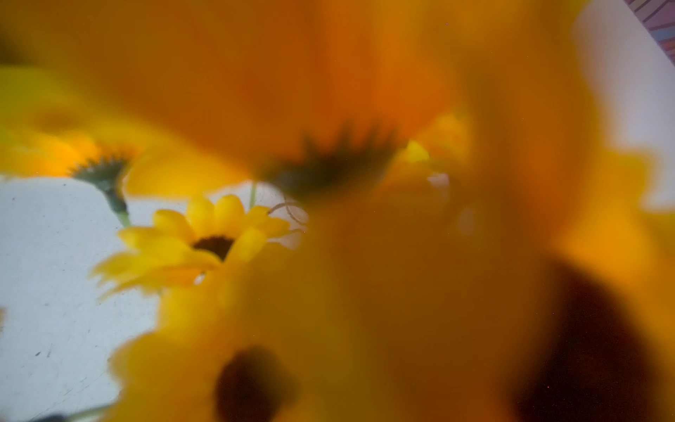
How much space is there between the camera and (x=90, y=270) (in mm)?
165

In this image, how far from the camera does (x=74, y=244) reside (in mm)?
171

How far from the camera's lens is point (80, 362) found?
0.481ft

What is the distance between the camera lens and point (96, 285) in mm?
162

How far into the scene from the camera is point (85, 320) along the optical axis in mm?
154

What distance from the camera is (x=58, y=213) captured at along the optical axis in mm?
179

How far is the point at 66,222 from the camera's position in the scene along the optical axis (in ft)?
0.578

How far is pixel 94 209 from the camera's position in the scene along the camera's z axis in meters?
0.181

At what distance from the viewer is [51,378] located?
143mm
